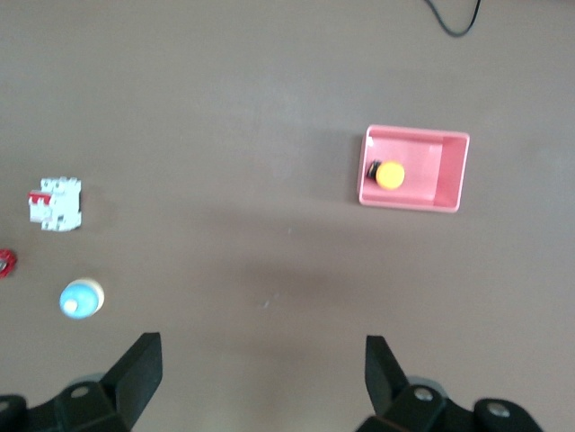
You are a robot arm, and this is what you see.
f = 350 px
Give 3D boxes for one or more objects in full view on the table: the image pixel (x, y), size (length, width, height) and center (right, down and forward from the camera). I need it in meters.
1. white circuit breaker: [56, 206], [0.080, 0.044, 0.071], [-0.356, -0.019, 0.541] m

